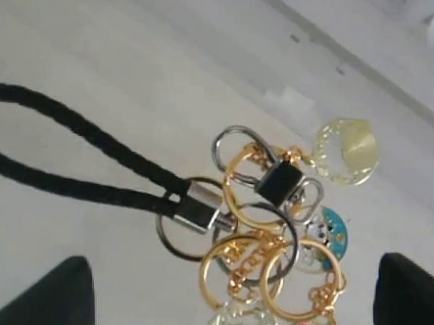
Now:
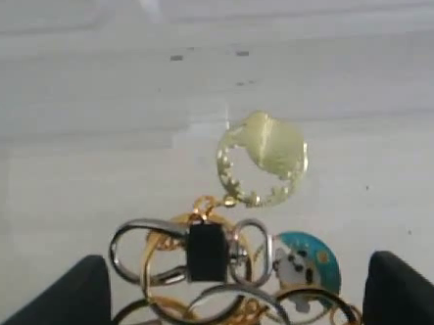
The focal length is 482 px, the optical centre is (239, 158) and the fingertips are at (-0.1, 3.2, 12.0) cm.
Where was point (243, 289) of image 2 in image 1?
[286, 219]
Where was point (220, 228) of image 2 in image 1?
[300, 174]
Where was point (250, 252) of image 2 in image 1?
[305, 202]
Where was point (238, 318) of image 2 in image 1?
[267, 234]
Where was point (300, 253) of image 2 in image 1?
[328, 226]
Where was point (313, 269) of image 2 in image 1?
[330, 242]
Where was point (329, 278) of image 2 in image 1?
[336, 254]
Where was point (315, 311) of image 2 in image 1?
[314, 268]
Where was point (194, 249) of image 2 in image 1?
[274, 174]
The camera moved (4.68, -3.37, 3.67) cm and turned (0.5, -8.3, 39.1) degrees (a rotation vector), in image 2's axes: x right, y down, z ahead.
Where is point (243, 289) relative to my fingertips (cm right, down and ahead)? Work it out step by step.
In image 1: (286, 219)
Lens distortion: small
Without the rotation = (286, 219) rotated by (-0.5, 8.3, -39.1) degrees = (383, 157)
Disparity in x = 383 - 243 = 140 px
Pixels from centre = 383 - 239 = 144 px
Depth = (focal length × move right - pixels from centre × move ahead) / disparity = (482 × 4.68 - 144 × 3.67) / 140 = (2255.76 - 528.48) / 140 = 1727.28 / 140 = 12.3 cm
Right of the camera = (x - centre x) × depth / focal length = (243 - 239) × 12.3 / 482 = 0.1 cm
Down from the camera = (y - centre y) × depth / focal length = (289 - 158) × 12.3 / 482 = 3.3 cm
Offset = (right, down, depth) - fingertips = (0.1, 3.3, 12.3) - (-0.1, 3.2, 12.0) = (0.2, 0.1, 0.3) cm
Would the fingertips close on that exact spot? yes
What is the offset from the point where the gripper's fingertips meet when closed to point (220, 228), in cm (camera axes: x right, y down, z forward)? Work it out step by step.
In image 1: (300, 174)
Lens distortion: small
Without the rotation = (300, 174) rotated by (-0.5, 8.3, -39.1) degrees = (365, 112)
Disparity in x = 365 - 220 = 145 px
Pixels from centre = 365 - 239 = 126 px
Depth = (focal length × move right - pixels from centre × move ahead) / disparity = (482 × 4.68 - 126 × 3.67) / 145 = (2255.76 - 462.42) / 145 = 1793.34 / 145 = 12.4 cm
Right of the camera = (x - centre x) × depth / focal length = (220 - 239) × 12.4 / 482 = -0.5 cm
Down from the camera = (y - centre y) × depth / focal length = (228 - 158) × 12.4 / 482 = 1.8 cm
Offset = (right, down, depth) - fingertips = (-0.5, 1.8, 12.4) - (-0.1, 3.2, 12.0) = (-0.4, -1.4, 0.4) cm
Would the fingertips close on that exact spot? maybe
